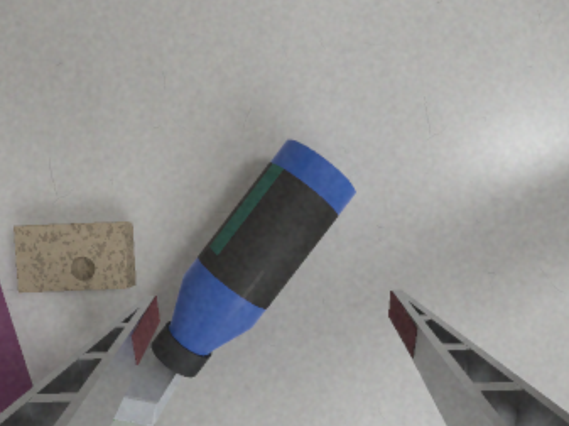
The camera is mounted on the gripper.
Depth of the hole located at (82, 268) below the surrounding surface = 7 millimeters
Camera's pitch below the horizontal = 86 degrees
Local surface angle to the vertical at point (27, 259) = 90 degrees
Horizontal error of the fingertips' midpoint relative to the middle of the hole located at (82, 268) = 106 millimeters
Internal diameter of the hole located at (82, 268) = 14 millimeters
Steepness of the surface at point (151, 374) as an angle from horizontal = 90 degrees
